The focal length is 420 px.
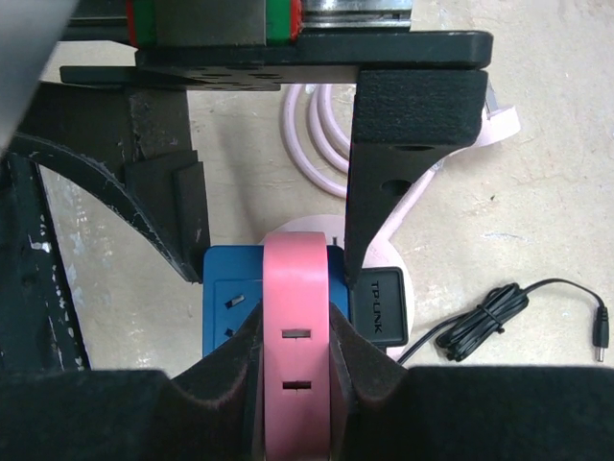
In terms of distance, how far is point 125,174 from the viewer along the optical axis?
126 mm

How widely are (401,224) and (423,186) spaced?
2.8 cm

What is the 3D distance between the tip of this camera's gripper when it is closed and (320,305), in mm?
47

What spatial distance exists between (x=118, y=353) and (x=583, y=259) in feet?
1.002

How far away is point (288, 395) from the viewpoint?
99 millimetres

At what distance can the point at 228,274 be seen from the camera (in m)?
0.168

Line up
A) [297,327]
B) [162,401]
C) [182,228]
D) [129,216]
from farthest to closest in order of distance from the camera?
[182,228] > [129,216] > [297,327] > [162,401]

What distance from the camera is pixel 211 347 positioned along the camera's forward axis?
0.534 ft

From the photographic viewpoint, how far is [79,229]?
245 mm

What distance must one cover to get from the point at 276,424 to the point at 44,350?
199 millimetres

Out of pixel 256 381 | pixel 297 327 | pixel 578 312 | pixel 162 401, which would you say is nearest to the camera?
pixel 162 401

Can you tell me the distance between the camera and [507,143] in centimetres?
28.3

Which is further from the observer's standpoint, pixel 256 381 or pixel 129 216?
pixel 129 216

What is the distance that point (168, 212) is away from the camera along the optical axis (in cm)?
15.2

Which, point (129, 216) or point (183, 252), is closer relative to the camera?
point (129, 216)

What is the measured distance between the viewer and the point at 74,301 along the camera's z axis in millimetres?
241

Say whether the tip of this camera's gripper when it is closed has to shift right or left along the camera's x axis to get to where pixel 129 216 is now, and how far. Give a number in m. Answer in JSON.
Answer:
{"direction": "left", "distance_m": 0.057}

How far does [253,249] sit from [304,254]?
0.068 meters

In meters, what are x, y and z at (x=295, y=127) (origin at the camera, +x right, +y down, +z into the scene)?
(-0.007, -0.066, 0.268)

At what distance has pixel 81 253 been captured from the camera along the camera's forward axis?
244 mm

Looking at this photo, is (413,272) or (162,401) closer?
(162,401)

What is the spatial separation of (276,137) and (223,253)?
11.8 cm

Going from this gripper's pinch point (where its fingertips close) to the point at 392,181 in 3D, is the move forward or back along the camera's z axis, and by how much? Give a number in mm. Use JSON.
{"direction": "back", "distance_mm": 32}

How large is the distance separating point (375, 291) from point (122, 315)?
0.154 metres

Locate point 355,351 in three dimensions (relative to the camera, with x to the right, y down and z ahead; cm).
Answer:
(1.1, 2.7, 9.2)

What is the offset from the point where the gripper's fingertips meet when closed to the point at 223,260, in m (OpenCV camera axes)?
(-0.031, -0.016, 0.021)

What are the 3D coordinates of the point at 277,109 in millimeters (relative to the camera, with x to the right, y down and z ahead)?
(-19, -77, 267)
